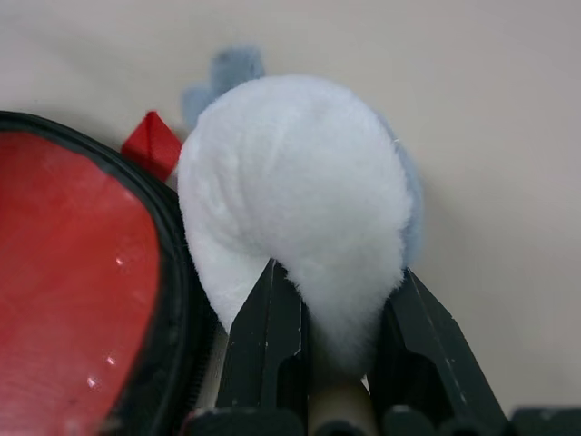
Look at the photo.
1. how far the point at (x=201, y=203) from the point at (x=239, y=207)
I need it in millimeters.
16 mm.
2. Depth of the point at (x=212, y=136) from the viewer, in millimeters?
82 mm.
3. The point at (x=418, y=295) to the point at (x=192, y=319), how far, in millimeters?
80 mm.
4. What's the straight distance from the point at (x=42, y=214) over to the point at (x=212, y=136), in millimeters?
109 mm.
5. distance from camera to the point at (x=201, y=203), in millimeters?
90 mm.
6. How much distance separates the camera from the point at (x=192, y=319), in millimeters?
120 mm.
